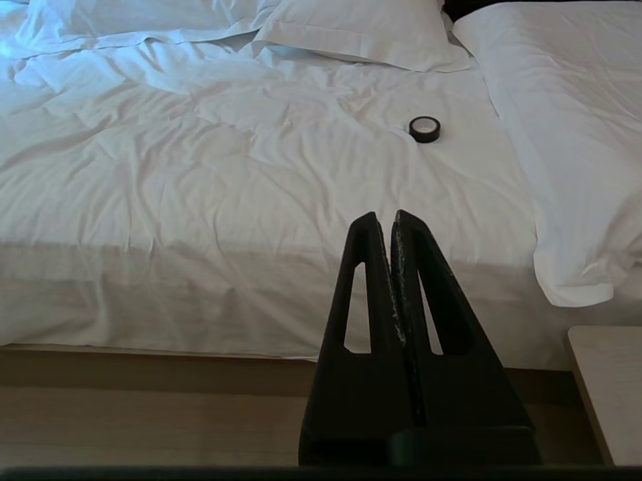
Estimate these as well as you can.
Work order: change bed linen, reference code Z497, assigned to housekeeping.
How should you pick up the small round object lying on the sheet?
Grip it gently by its outer edges.
In this image, is the spot at (102,242) over 120 cm away from the camera?
nope
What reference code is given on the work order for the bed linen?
The reference code is Z497.
camera to the black tape roll at (425,129) distance pls
Answer in a sentence.
The distance from the camera to the black tape roll at (425,129) is 76.2 cm.
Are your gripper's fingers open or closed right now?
They are closed.
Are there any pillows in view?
Yes, there are white pillows in view.
